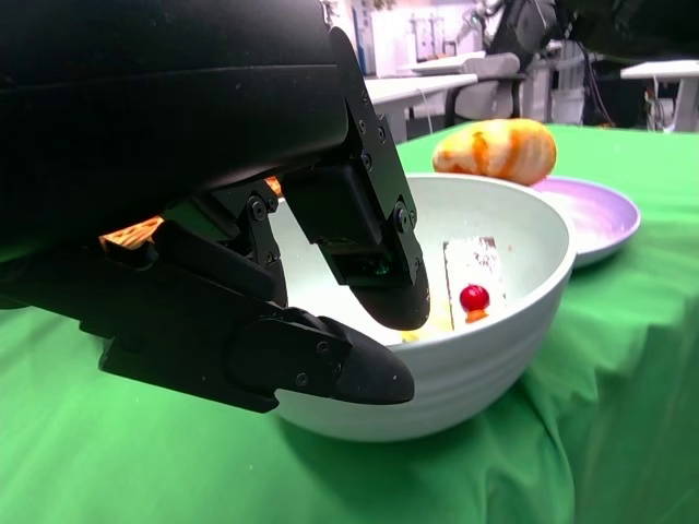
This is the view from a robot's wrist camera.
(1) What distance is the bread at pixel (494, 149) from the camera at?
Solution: Roughly 0.357 meters
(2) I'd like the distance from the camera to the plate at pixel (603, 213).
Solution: Roughly 0.404 meters
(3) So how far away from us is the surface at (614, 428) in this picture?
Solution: Roughly 0.273 meters
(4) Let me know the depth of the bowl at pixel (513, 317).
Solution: Roughly 0.153 meters
